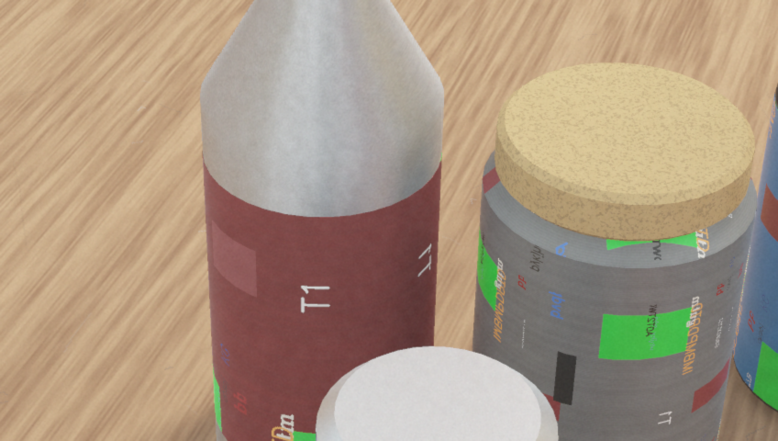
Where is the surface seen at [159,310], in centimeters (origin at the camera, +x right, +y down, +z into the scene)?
(-8.1, 3.1, 63.5)

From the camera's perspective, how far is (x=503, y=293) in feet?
1.64

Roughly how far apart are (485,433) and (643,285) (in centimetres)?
10.3

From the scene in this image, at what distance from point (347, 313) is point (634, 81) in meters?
0.10

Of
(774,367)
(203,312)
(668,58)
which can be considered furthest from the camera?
(668,58)

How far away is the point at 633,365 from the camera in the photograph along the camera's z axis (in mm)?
492

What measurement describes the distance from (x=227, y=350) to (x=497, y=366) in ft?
0.48

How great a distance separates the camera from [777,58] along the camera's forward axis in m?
0.79

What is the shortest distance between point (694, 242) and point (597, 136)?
1.52 inches

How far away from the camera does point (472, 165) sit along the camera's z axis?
713mm

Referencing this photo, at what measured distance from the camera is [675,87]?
508 mm

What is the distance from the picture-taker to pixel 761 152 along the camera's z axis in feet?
2.38

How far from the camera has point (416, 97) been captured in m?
0.49

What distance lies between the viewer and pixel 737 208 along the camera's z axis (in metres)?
0.49

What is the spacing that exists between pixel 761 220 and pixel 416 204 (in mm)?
131

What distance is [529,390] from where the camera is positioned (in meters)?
0.40

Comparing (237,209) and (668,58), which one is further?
(668,58)

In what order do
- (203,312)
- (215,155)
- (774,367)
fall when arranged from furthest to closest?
(203,312) → (774,367) → (215,155)

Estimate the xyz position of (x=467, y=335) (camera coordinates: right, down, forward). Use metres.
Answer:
(0.027, 0.040, 0.627)

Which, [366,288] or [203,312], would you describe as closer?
[366,288]

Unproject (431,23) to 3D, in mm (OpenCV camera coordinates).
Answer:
(19, -87, 804)

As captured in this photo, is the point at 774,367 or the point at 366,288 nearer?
the point at 366,288

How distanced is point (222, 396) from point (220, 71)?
0.360 feet
